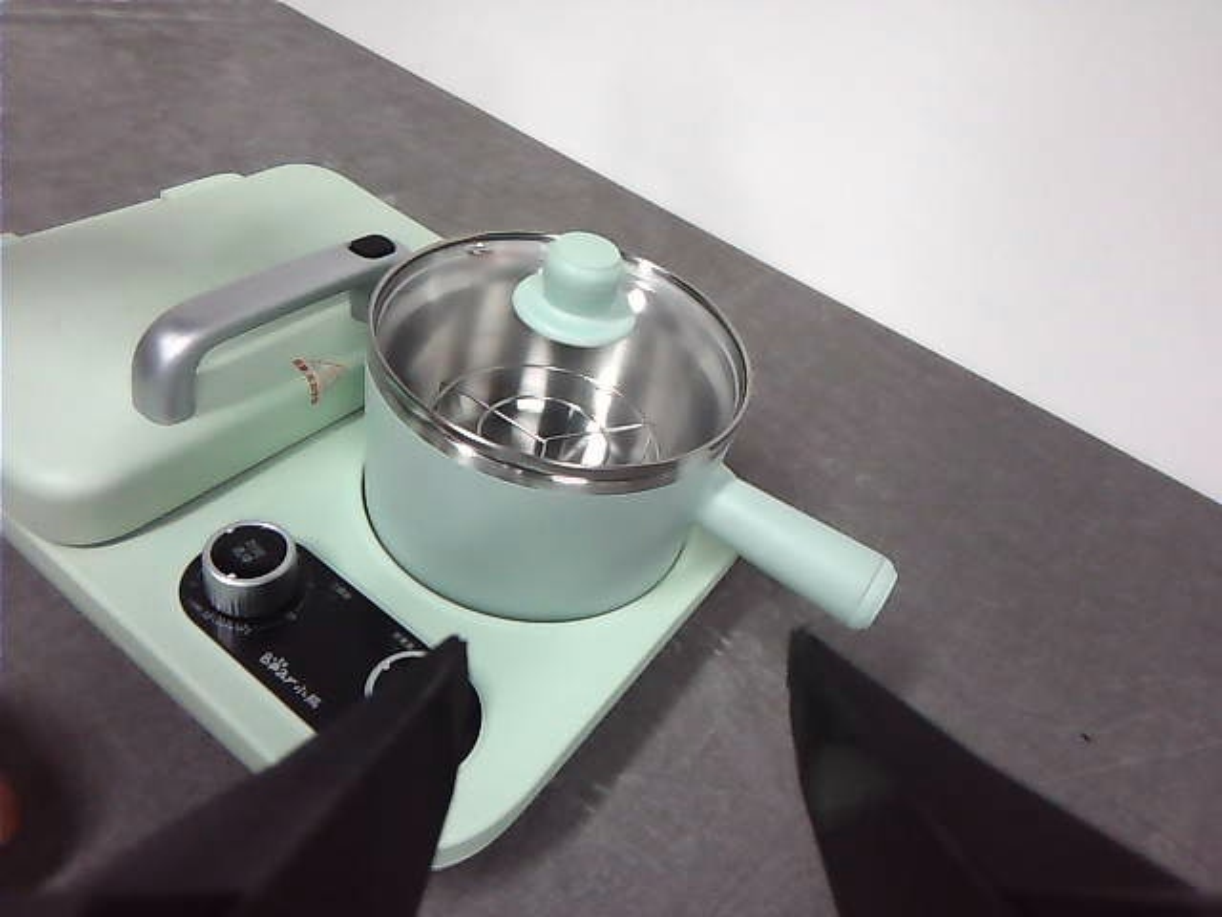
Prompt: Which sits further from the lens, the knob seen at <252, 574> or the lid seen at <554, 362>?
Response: The lid.

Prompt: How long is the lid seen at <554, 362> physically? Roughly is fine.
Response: ~16 centimeters.

